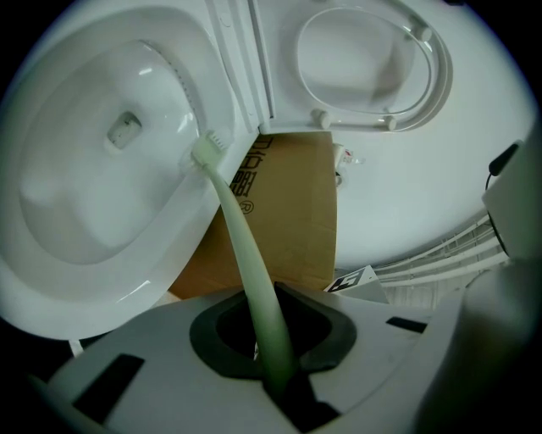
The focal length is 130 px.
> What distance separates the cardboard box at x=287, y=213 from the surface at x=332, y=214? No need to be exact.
Approx. 10 cm.
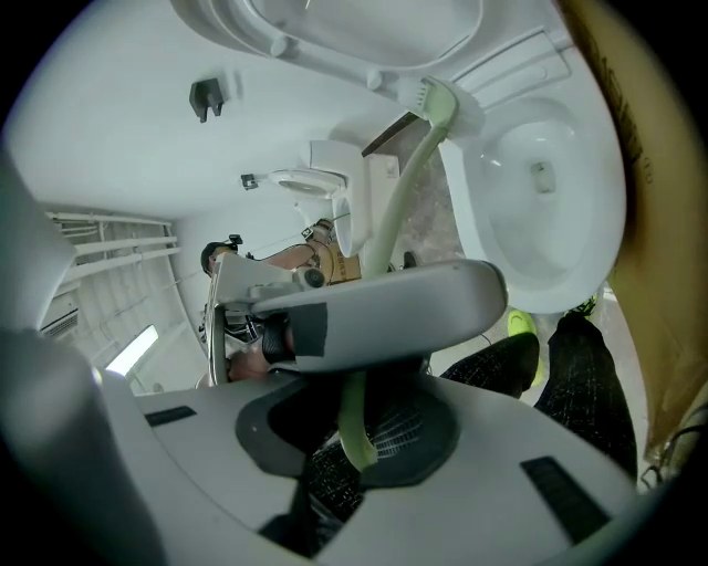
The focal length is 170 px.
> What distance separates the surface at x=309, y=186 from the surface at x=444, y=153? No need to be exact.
Approx. 98 cm.
